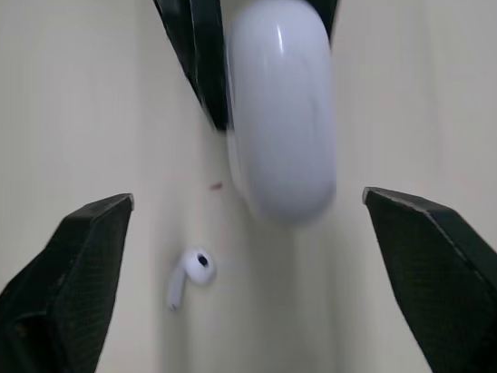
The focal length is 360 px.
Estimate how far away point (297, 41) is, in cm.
8.0
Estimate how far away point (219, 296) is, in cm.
17.0
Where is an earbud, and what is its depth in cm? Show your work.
Position in the image: (195, 263)
Opposite edges: (167, 290), (210, 256)
Apparent size = sqrt((210 - 167)**2 + (290 - 256)**2) = 55 px
Physical size ~ 2.6 cm
Depth = focal length * physical size / apparent size = 360 * 2.6 / 55 = 17.0 cm
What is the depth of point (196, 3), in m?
0.082
